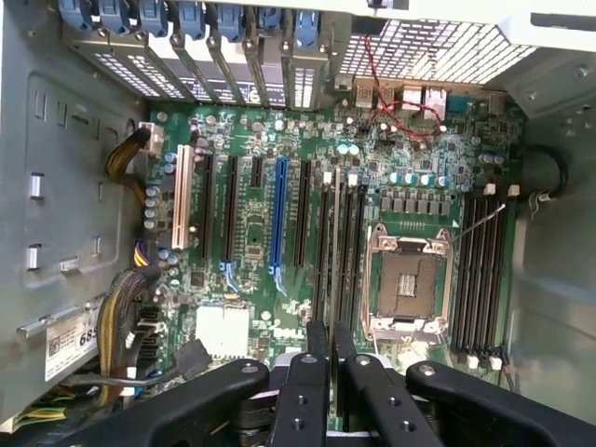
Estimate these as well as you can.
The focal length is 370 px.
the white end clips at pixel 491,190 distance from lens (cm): 29.5
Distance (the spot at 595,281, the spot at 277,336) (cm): 23.5
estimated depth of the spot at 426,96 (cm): 28.1
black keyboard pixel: not in view
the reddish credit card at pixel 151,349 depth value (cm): not in frame
